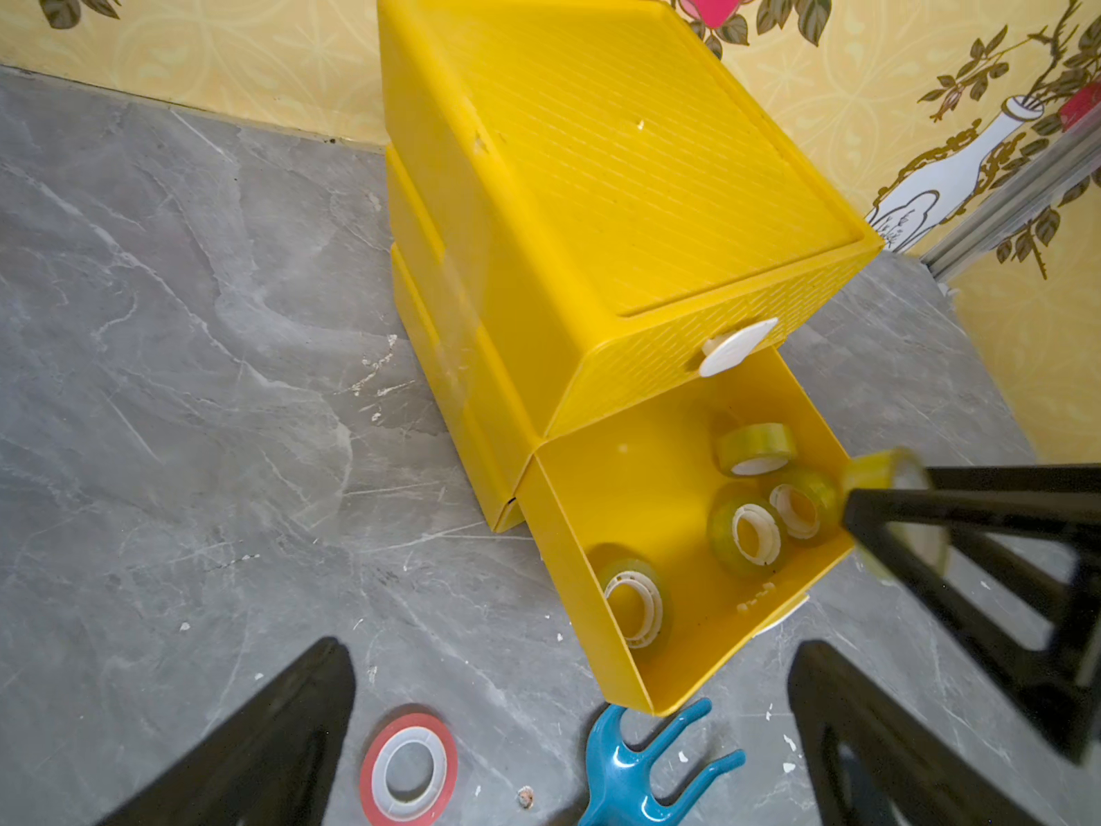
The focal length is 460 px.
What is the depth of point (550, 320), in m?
0.17
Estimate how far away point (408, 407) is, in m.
0.36
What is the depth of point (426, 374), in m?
0.36
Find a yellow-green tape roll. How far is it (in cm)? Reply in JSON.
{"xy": [757, 448], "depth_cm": 29.6}
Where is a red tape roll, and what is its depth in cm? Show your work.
Position in the image: (415, 731)
Edges: (361, 771), (457, 771)
Size in pixels = 457 − 361 = 96 px
Physical size ≈ 5.2 cm
Distance = focal length × physical size / size in pixels = 460 × 5.2 / 96 = 24.9 cm
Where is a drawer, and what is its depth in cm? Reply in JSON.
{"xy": [623, 486], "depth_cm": 29.8}
